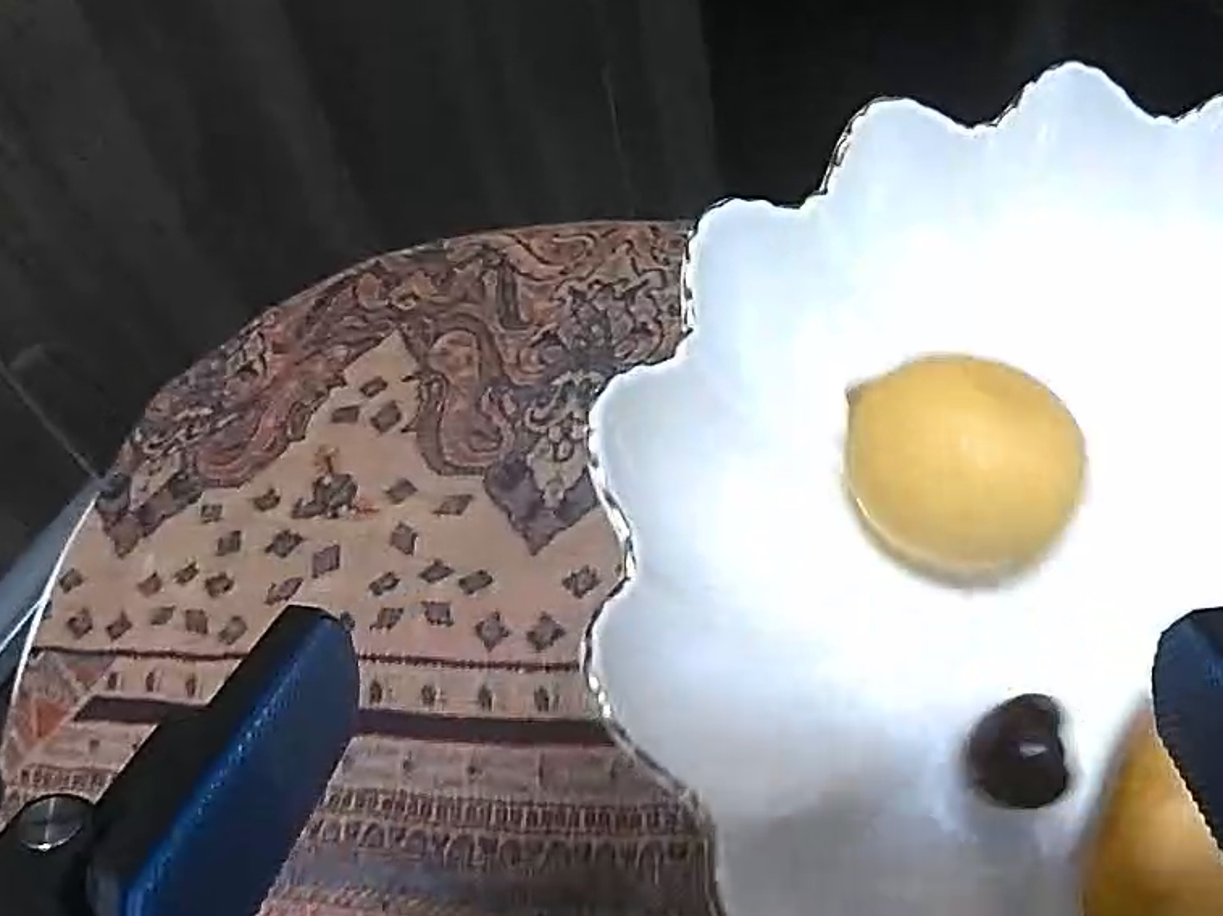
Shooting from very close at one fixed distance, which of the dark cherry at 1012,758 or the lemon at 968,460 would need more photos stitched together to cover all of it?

The lemon.

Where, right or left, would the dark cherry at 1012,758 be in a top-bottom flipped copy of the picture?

Right.

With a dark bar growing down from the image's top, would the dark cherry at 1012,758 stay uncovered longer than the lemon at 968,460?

Yes.

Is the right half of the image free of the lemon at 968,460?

No.

